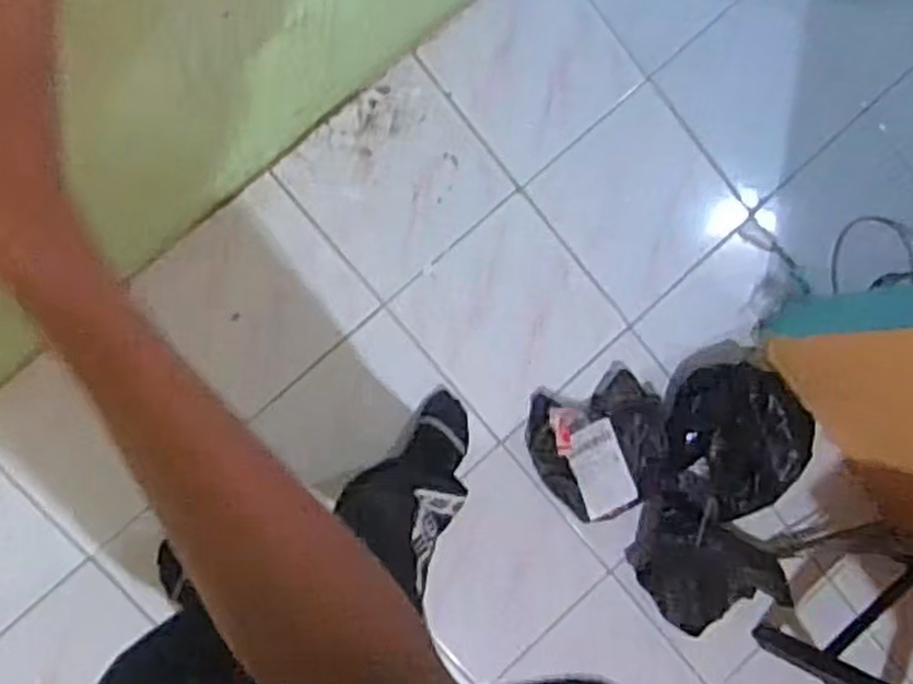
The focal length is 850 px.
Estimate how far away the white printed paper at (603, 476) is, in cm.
143.2
